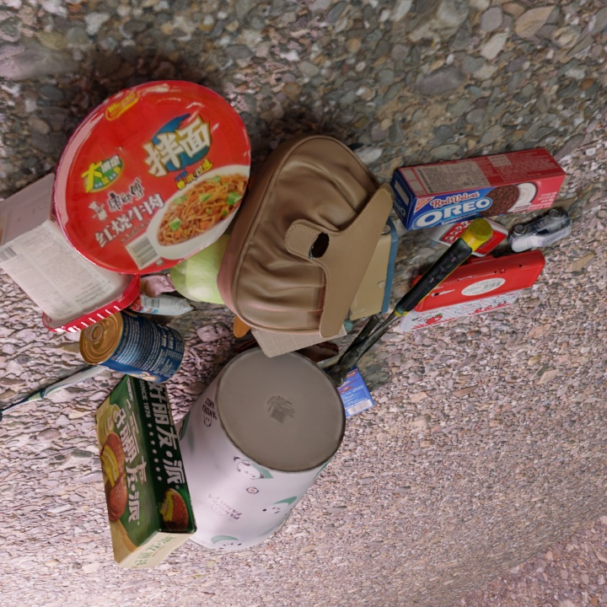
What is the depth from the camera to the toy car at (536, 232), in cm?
108.6
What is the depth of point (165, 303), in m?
0.93
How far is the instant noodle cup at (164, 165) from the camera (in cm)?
72.0
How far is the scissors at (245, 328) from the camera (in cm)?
107.9
